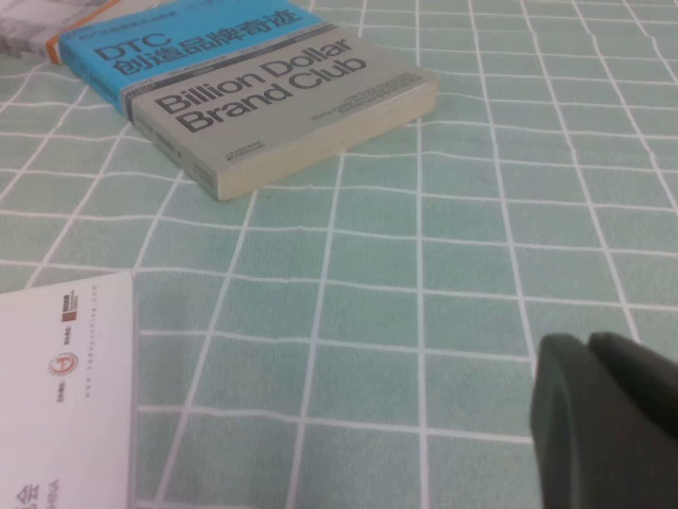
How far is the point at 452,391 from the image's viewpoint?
0.255 meters

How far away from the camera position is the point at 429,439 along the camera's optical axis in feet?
0.785

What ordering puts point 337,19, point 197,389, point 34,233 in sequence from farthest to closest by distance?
point 337,19, point 34,233, point 197,389

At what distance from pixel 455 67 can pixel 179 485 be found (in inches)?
13.86

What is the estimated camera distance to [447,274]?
0.305 m

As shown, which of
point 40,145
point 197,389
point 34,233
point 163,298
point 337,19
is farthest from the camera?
point 337,19

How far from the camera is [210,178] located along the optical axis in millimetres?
344

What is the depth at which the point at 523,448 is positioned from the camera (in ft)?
0.779

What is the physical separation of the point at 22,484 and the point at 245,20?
1.159 feet

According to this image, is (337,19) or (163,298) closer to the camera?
(163,298)

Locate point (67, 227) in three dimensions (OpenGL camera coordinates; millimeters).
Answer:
(-136, 18, -334)

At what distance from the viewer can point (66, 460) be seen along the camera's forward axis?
0.225 m

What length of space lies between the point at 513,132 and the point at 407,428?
229 mm

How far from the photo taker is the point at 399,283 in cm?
30.1

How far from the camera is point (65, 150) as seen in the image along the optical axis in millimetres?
388

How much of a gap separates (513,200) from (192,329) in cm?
18.4

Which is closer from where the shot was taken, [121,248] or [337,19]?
[121,248]

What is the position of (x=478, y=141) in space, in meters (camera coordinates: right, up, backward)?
(0.090, 0.073, -0.391)

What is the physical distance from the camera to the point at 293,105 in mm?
381

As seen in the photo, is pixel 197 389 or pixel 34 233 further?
pixel 34 233

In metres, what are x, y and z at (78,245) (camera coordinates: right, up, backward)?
(-0.126, 0.008, -0.324)

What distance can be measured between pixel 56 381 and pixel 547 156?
288mm

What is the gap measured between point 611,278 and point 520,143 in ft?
0.385
